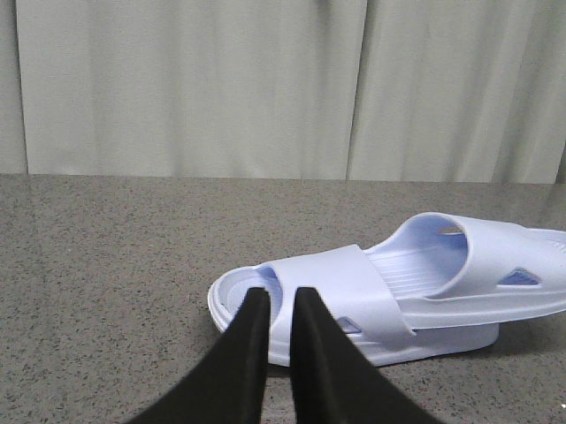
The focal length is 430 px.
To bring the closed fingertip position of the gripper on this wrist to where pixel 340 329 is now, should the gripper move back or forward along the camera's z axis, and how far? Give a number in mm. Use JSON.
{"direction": "back", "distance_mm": 26}

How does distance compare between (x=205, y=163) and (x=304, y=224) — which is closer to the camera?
(x=304, y=224)

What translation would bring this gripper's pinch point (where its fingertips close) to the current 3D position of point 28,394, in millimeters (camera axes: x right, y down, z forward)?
(-154, 88, 149)

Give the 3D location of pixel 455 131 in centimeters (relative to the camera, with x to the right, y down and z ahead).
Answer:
(26.8, -9.9, 68.5)

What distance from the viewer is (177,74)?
0.548 meters

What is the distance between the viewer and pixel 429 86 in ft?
2.105

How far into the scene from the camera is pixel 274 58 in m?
0.565

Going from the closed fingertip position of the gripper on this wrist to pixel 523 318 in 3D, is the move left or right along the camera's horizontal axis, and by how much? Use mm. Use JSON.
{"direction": "right", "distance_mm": 158}

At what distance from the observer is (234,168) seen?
0.614m

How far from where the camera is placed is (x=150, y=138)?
56.9 centimetres

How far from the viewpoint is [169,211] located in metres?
0.503

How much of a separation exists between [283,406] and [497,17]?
599 millimetres

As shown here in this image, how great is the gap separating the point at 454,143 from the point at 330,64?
25.3cm

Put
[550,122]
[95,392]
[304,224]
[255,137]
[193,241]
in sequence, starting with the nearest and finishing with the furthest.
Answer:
[95,392]
[193,241]
[304,224]
[255,137]
[550,122]

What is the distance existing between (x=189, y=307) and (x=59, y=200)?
0.803 feet

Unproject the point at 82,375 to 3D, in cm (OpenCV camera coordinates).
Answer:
(-12.9, 11.7, 28.3)

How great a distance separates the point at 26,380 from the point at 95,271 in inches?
4.77

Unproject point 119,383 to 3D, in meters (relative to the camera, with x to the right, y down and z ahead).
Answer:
(-0.104, 0.121, 0.280)

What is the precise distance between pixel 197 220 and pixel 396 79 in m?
0.339

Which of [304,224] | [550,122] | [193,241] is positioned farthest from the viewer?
[550,122]

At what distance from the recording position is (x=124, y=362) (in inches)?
11.68

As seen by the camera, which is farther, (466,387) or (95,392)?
(466,387)

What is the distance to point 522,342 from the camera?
14.25 inches

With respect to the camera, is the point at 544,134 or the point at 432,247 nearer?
the point at 432,247

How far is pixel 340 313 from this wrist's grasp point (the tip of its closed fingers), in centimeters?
18.6

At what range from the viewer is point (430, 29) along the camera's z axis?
0.608m

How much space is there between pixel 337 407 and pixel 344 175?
60.2cm
